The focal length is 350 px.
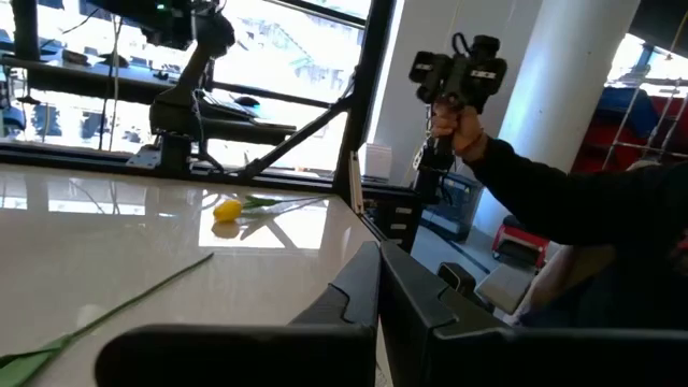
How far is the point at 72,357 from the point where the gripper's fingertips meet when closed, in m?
0.308

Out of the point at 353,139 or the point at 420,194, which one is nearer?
the point at 353,139

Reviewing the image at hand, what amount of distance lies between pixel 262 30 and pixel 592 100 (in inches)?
125.09

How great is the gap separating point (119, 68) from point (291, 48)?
2.420 m

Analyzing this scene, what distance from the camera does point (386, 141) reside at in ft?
11.476

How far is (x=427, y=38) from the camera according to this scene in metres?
3.284

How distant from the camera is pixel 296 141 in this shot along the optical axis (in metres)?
0.786

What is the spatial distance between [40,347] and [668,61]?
15.936ft

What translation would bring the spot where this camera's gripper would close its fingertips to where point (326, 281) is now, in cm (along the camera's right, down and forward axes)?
(-3.8, 9.5, 36.5)

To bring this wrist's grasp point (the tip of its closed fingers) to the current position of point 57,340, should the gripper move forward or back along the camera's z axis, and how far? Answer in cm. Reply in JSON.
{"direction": "forward", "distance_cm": 18.0}

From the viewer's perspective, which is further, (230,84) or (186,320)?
(230,84)

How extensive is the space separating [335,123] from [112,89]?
0.614 metres

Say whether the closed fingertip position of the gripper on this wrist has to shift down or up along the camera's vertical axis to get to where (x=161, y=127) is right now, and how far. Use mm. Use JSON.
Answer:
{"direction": "up", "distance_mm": 154}

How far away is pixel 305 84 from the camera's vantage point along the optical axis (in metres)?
3.291

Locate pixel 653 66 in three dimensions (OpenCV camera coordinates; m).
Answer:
(3.033, -1.304, 3.417)

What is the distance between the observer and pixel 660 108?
3.453 meters

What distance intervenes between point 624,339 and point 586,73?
13.289ft

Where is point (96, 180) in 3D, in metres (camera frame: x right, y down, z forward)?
(-0.450, -0.031, 0.618)

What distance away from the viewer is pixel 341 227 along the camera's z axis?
665 mm

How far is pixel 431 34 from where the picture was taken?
328.4cm

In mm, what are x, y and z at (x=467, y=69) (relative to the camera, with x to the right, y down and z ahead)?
(168, -180, 486)

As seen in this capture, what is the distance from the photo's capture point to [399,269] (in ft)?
0.272

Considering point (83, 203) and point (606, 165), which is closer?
point (83, 203)

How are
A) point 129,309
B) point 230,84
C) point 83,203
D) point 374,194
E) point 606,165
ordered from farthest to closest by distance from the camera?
point 606,165 → point 230,84 → point 374,194 → point 83,203 → point 129,309

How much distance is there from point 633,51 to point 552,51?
2.992 feet

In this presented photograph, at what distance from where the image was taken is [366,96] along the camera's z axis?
2.675ft

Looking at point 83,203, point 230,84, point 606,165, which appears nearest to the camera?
point 83,203
